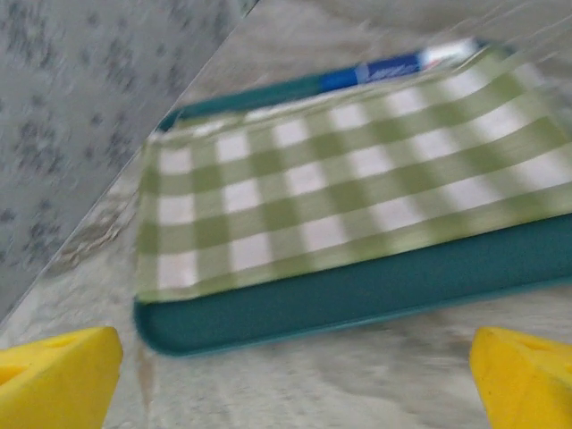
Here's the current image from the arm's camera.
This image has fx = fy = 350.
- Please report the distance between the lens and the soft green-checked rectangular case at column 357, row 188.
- The camera is 241 millimeters from the soft green-checked rectangular case at column 357, row 188.
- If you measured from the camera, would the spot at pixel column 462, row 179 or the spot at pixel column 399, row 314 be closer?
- The spot at pixel column 399, row 314 is in front.
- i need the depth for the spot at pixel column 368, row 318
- Looks like 192 millimeters.
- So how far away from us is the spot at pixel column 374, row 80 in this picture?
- It's roughly 295 millimeters from the lens.
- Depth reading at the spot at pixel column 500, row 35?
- 324 millimeters from the camera.
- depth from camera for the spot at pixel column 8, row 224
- Approximately 283 millimeters.
